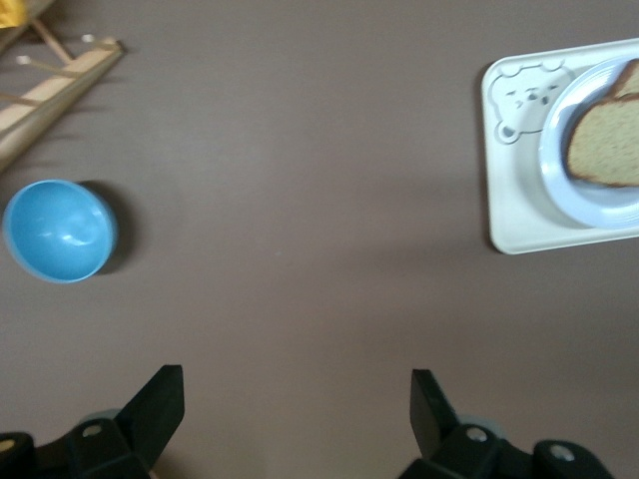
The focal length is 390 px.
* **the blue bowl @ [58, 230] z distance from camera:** 533 millimetres
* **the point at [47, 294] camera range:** 568 millimetres
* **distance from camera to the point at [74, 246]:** 540 millimetres
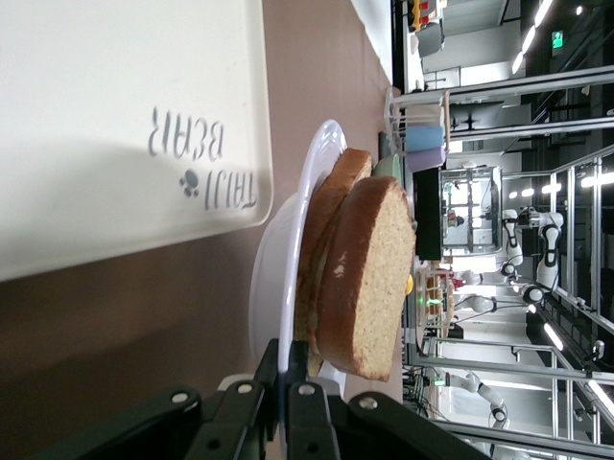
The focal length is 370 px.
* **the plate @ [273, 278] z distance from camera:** 169 millimetres
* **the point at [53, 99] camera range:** 169 millimetres
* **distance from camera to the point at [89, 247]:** 184 millimetres
